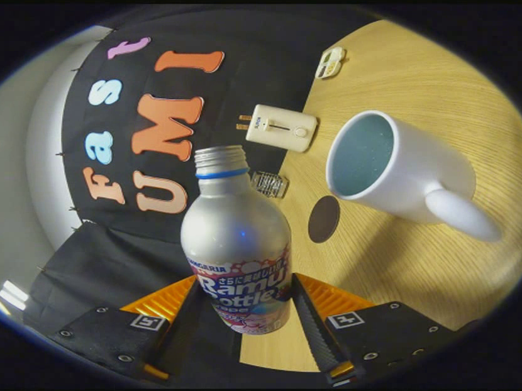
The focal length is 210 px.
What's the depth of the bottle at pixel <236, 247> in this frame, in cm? About 10.0 cm.
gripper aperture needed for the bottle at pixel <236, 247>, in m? roughly 0.062 m
